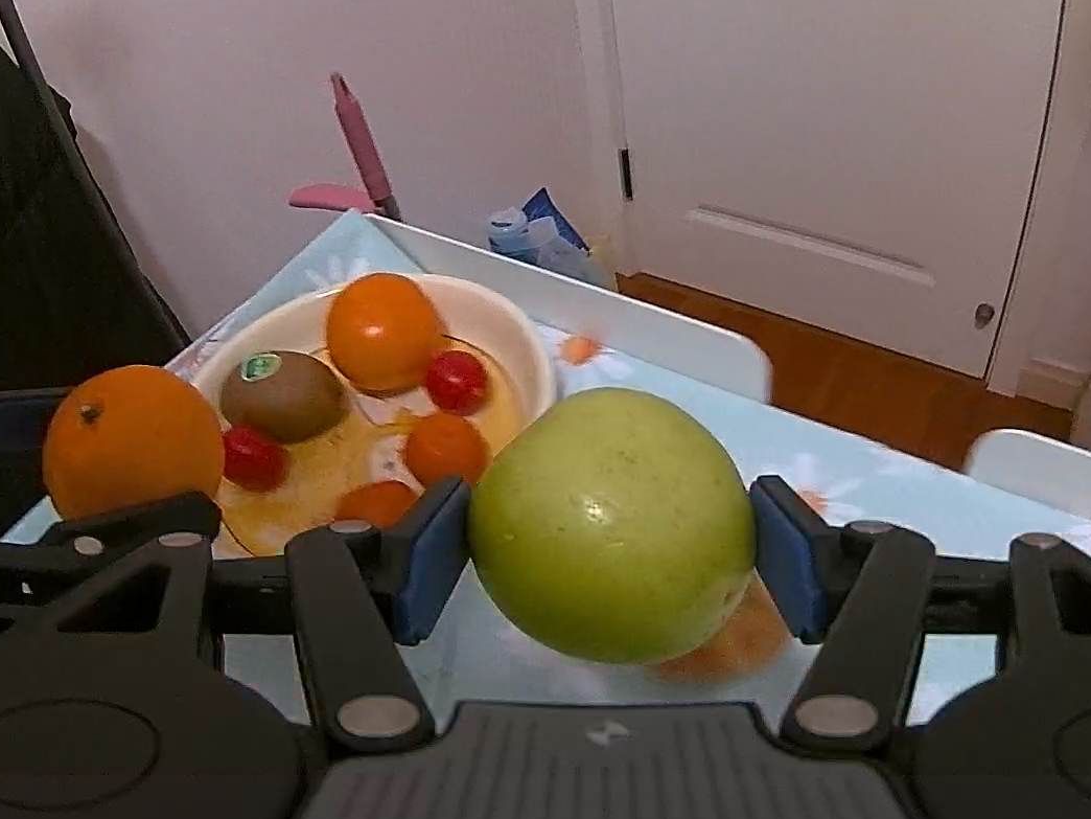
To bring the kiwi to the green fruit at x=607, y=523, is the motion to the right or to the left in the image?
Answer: right
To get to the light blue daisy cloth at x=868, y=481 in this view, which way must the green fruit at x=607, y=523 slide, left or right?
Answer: right
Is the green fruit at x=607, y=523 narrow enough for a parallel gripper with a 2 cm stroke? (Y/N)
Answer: N
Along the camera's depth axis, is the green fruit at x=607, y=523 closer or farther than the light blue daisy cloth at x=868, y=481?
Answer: closer
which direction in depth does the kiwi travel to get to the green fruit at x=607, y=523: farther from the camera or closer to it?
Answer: closer
